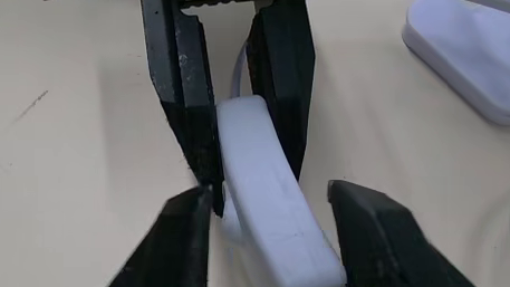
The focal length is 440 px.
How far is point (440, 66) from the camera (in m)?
0.215
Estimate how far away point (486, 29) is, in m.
0.208
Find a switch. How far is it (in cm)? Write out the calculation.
Location: (272, 209)
Edge pixels: (227, 230), (302, 195)
Size in pixels = sqrt((302 - 227)**2 + (230 - 195)**2) = 83 px
Real size ~ 1.9 cm
Distance from the camera = focal length * real size / size in pixels = 440 * 1.9 / 83 = 10.1 cm
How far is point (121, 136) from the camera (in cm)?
18.3
